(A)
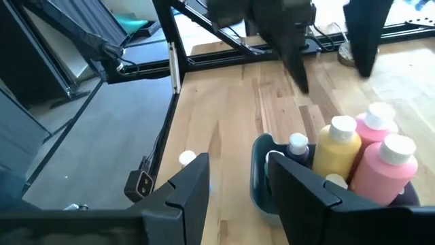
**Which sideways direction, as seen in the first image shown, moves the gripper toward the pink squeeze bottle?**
right

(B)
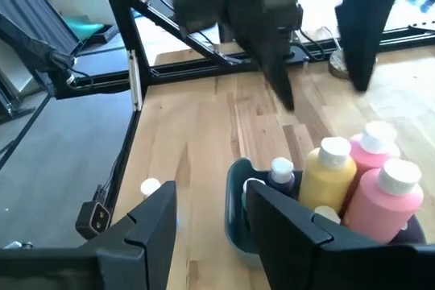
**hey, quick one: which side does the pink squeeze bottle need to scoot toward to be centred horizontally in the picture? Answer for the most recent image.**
left

